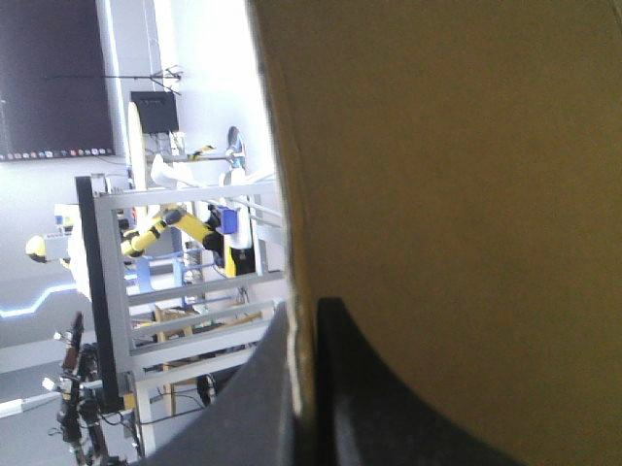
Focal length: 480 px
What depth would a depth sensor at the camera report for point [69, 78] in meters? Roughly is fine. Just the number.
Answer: 4.9
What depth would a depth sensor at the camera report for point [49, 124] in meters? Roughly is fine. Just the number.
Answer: 4.9
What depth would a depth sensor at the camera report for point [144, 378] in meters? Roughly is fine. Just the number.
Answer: 1.7
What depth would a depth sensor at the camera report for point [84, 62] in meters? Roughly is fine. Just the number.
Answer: 5.0
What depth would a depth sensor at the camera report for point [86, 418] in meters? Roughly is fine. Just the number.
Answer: 1.9
